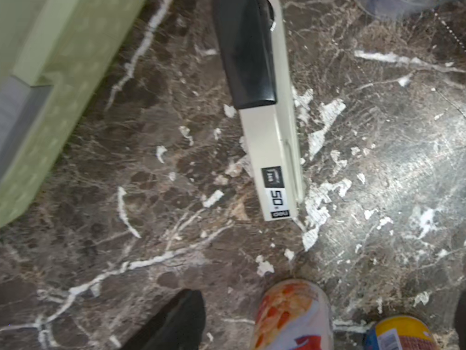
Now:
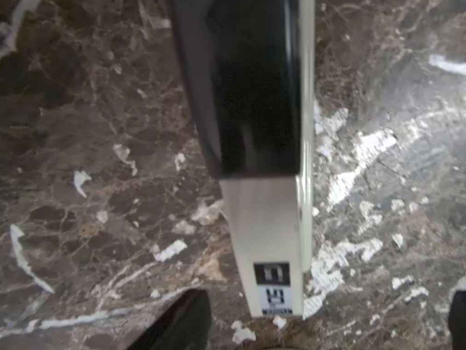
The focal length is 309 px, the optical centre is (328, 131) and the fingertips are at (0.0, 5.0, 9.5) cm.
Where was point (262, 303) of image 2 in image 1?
[270, 205]
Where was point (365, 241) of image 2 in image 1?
[339, 181]
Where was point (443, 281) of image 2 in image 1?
[402, 210]
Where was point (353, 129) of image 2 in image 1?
[317, 101]
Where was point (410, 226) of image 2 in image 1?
[367, 166]
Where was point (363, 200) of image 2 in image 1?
[332, 150]
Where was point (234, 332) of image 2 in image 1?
[258, 266]
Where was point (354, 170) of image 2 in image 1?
[322, 129]
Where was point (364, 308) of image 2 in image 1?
[348, 238]
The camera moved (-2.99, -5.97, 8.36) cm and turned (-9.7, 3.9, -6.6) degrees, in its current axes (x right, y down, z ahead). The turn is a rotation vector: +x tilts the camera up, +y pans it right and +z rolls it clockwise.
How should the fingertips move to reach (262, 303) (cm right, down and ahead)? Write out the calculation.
Match in image 1: (270, 205)
Lens distortion: small
With the camera's turn undone = (270, 205) rotated by (9.7, -3.9, 6.6) degrees = (244, 144)
Disparity in y = 144 − 303 = -159 px
Pixels from centre = 144 − 131 = 13 px
Depth = (focal length × move down − pixels from centre × move ahead) ÷ disparity = (309 × (-5.97) − 13 × 8.36) ÷ (-159) = (-1844.73 − 108.68) ÷ (-159) = -1953.41 ÷ (-159) = 12.3 cm
Right of the camera ≈ -2.6 cm
Down from the camera ≈ 6.4 cm
Offset = (right, down, depth) − fingertips = (-2.6, 6.4, 12.3) − (0.0, 5.0, 9.5) = (-2.6, 1.4, 2.8) cm
Between the fingers? no
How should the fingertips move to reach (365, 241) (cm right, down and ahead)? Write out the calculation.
Match in image 1: (339, 181)
Lens distortion: small
With the camera's turn undone = (339, 181) rotated by (9.7, -3.9, 6.6) degrees = (315, 128)
Disparity in y = 128 − 241 = -113 px
Pixels from centre = 128 − 131 = -3 px
Depth = (focal length × move down − pixels from centre × move ahead) ÷ disparity = (309 × (-5.97) − (-3) × 8.36) ÷ (-113) = (-1844.73 − (-25.08)) ÷ (-113) = -1819.65 ÷ (-113) = 16.1 cm
Right of the camera ≈ 1.9 cm
Down from the camera ≈ 5.3 cm
Offset = (right, down, depth) − fingertips = (1.9, 5.3, 16.1) − (0.0, 5.0, 9.5) = (1.9, 0.3, 6.6) cm
Between the fingers? no
